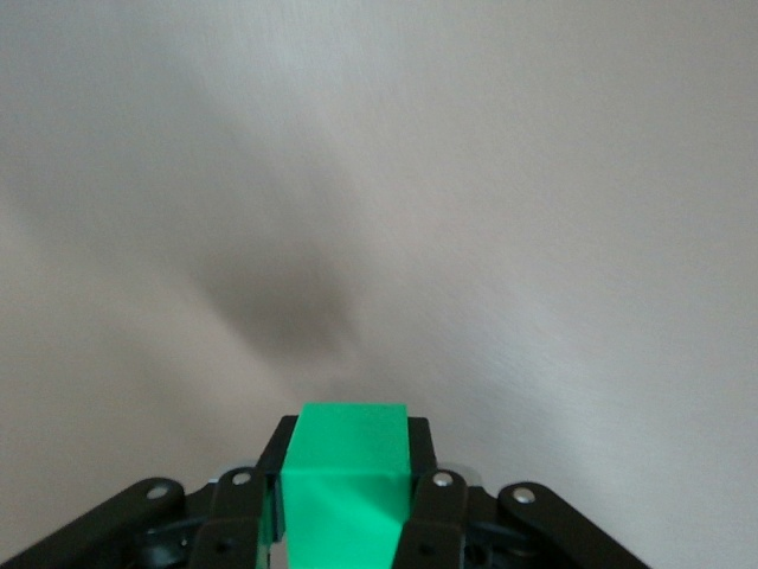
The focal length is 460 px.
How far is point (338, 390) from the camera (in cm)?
21.4
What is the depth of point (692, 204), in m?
0.198
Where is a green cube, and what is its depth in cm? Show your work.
Pixel: (347, 484)
Edges: (281, 486), (412, 486)
Size in the image = 412 − 281 = 131 px
True size ≈ 3.3 cm
Distance = focal length × true size ÷ size in the image = 460 × 3.3 ÷ 131 = 11.6 cm
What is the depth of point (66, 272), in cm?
19.9
